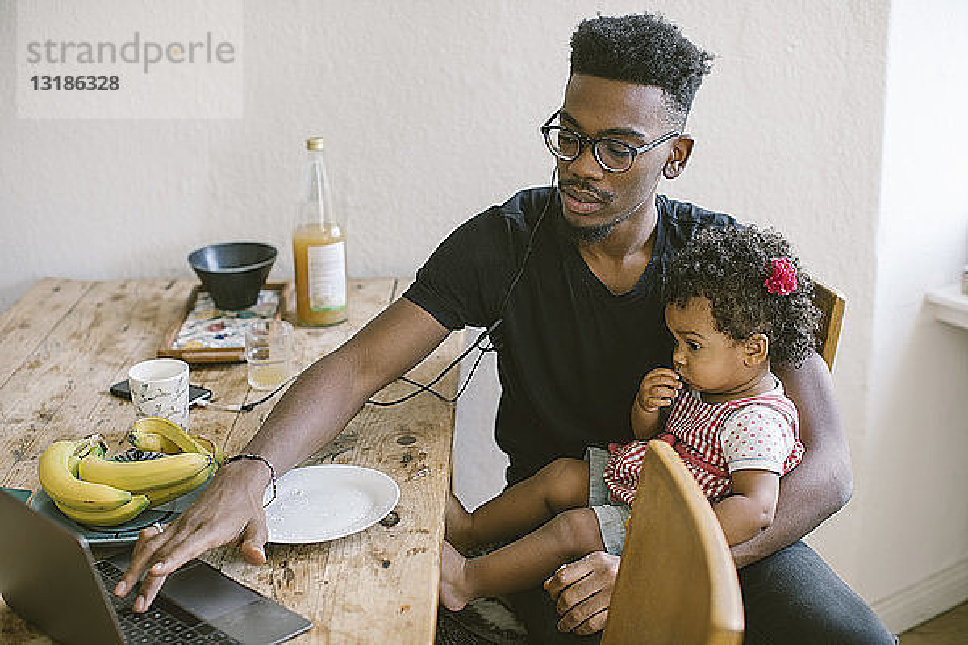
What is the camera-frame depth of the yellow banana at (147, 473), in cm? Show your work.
Opposite edges: (78, 470), (215, 467)
Real size parallel to the image plane ≈ 16.4 cm
Apparent size = √((215 - 78)² + (470 - 467)²) = 137 px
Focal length ≈ 1070 px
Depth = focal length · real size / apparent size = 1070 · 16.4 / 137 = 128.1 cm
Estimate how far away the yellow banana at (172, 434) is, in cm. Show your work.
Opposite edges: (128, 438), (209, 450)
Real size parallel to the image plane ≈ 11.0 cm
Apparent size = √((209 - 128)² + (450 - 438)²) = 82 px
Depth = focal length · real size / apparent size = 1070 · 11.0 / 82 = 143.5 cm
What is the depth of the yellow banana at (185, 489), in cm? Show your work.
Opposite edges: (149, 502), (215, 471)
Real size parallel to the image plane ≈ 8.9 cm
Apparent size = √((215 - 149)² + (502 - 471)²) = 73 px
Depth = focal length · real size / apparent size = 1070 · 8.9 / 73 = 130.5 cm
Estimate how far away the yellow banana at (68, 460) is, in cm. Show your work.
Opposite edges: (46, 494), (130, 494)
Real size parallel to the image plane ≈ 9.7 cm
Apparent size = 130 - 46 = 84 px
Depth = focal length · real size / apparent size = 1070 · 9.7 / 84 = 123.6 cm
